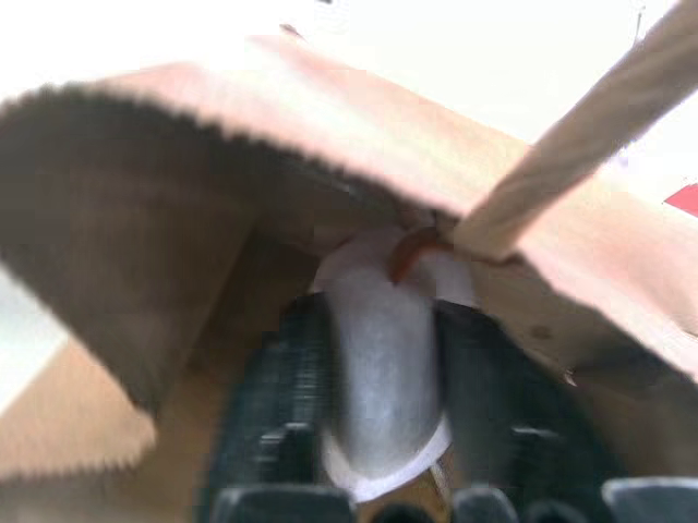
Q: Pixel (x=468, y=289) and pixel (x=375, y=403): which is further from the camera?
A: pixel (x=468, y=289)
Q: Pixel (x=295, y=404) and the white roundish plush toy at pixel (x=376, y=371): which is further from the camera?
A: the white roundish plush toy at pixel (x=376, y=371)
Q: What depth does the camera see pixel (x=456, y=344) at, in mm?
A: 83 mm
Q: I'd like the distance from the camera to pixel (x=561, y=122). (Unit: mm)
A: 64 mm
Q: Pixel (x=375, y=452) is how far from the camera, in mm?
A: 82 mm
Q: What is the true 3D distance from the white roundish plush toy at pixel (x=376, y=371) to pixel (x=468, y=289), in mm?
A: 34 mm
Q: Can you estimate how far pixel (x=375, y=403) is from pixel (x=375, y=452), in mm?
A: 9 mm
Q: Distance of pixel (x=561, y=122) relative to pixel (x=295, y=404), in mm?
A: 57 mm
